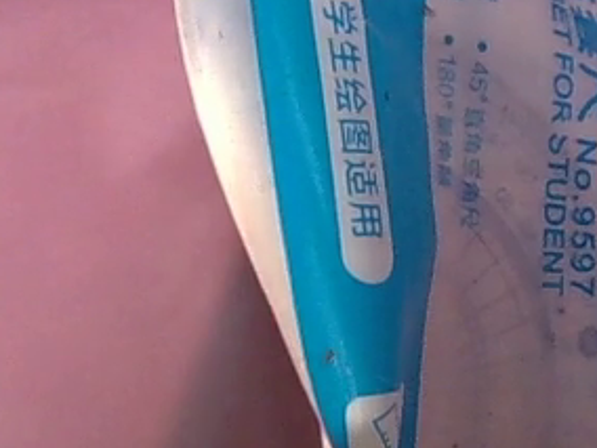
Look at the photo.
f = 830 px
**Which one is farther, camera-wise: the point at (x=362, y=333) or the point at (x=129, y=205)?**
The point at (x=129, y=205)

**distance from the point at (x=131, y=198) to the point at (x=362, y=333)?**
About 9.6 centimeters

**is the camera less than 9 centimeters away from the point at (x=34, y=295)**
No

